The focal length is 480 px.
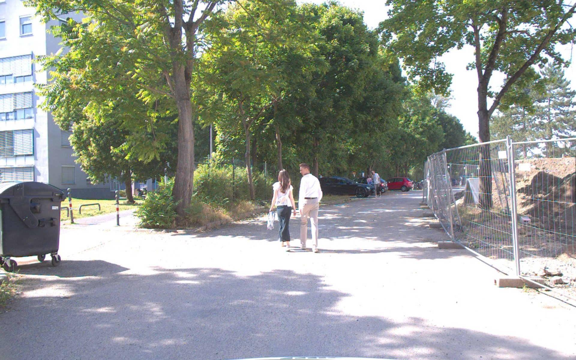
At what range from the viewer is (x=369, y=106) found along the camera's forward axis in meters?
26.9

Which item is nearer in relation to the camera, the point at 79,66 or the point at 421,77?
the point at 79,66

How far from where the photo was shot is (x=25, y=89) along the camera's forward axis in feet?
138

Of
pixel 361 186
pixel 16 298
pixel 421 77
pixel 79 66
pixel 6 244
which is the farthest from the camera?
pixel 361 186

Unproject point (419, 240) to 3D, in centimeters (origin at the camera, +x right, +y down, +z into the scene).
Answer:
(297, 142, 1130)

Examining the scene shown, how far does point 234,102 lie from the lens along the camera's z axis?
19.8 metres

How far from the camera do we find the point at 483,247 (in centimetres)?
996

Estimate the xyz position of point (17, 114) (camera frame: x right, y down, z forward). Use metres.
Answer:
(-24.19, -5.26, 42.56)

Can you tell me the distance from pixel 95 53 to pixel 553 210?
14.7 meters

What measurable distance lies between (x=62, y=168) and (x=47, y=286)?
38918 mm

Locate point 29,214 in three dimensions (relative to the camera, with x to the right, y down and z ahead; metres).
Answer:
(-4.35, 0.59, 7.99)

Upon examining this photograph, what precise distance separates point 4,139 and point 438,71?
39420mm

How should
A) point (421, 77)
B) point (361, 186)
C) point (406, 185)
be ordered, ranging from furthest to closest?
point (406, 185), point (361, 186), point (421, 77)

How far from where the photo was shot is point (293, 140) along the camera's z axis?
95.0ft

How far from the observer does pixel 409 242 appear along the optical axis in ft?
36.5

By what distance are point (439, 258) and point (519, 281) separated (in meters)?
2.34

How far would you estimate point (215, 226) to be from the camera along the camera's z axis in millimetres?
14248

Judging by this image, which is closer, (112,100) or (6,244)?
(6,244)

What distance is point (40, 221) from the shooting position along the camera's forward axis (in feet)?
26.6

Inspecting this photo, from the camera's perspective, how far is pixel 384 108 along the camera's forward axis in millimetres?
26684

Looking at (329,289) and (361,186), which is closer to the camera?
(329,289)

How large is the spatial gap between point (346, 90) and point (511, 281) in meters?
19.7

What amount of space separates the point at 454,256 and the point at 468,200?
7877 millimetres
